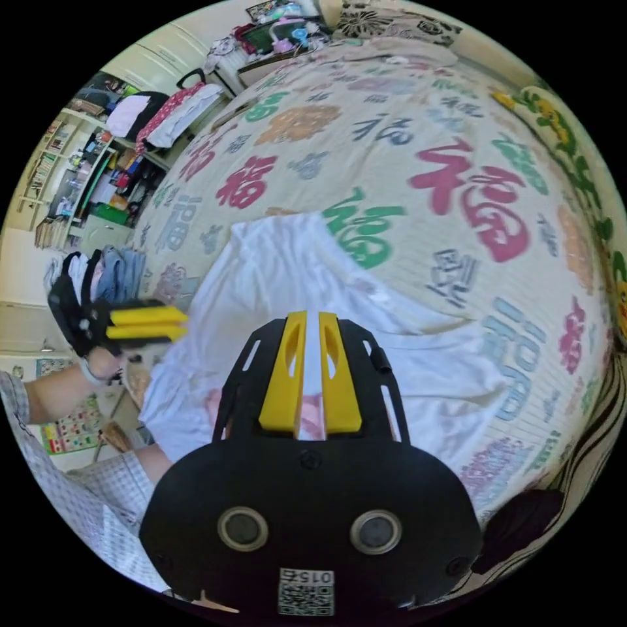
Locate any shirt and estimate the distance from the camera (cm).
<294, 274>, 21.3 centimeters
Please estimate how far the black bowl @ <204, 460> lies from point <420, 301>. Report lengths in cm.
I'd need a view that shows the black bowl, and this one doesn't.
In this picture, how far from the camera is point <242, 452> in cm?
4.5 centimeters
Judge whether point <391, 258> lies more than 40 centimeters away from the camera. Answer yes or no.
no
